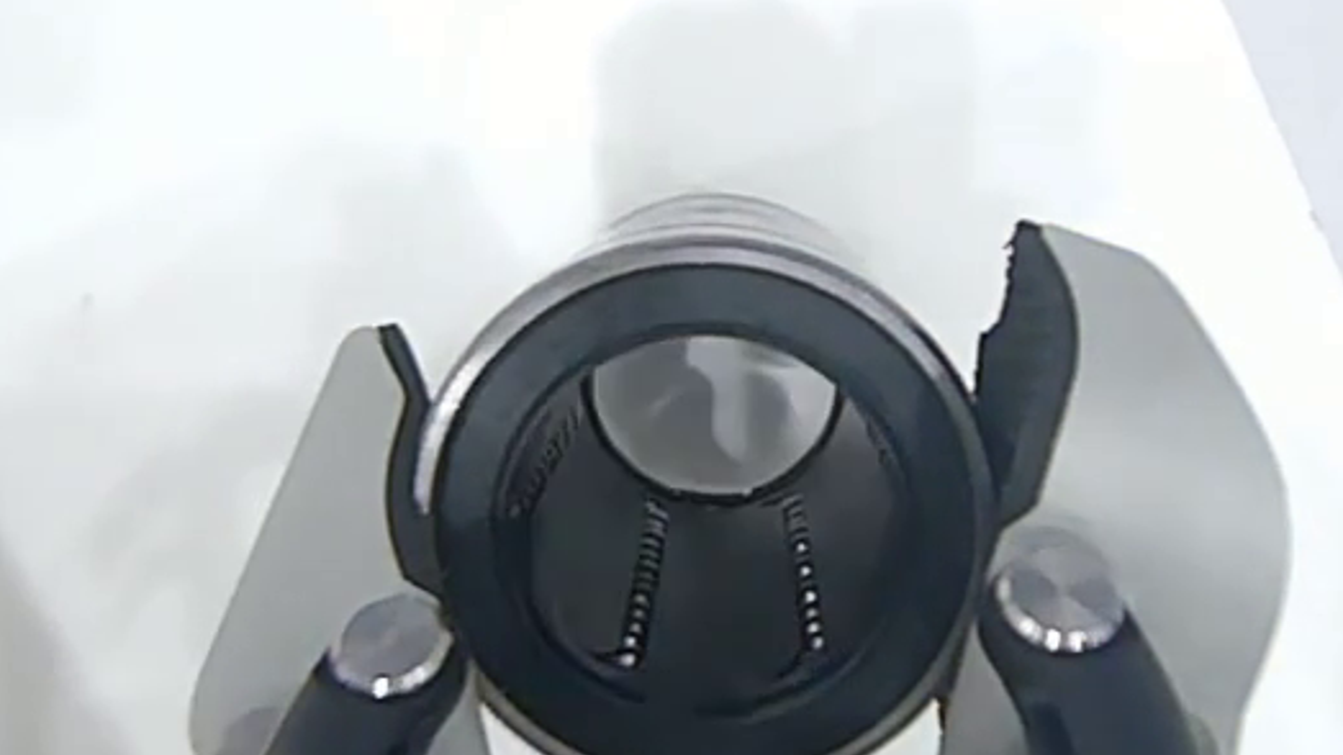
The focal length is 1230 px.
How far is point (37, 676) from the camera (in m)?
0.191
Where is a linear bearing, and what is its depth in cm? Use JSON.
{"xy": [704, 573], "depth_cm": 12.2}
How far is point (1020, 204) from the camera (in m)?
0.172
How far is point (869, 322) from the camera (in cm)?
10.1
